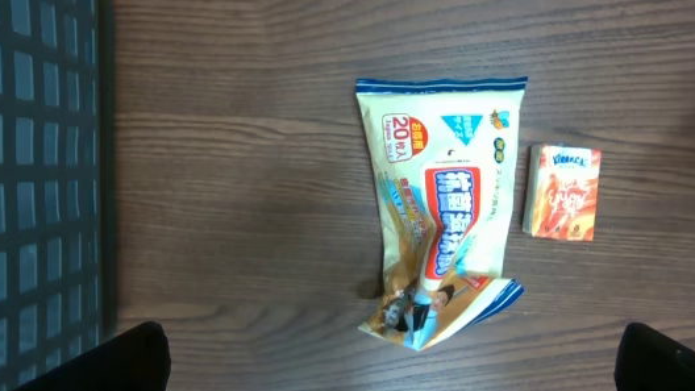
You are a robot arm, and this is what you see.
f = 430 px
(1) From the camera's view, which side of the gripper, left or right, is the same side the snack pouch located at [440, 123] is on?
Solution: Right.
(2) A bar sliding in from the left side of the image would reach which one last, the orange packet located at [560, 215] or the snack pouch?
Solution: The orange packet.
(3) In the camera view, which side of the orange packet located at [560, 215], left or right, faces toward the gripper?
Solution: Left.
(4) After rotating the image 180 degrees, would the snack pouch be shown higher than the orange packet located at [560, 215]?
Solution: No.
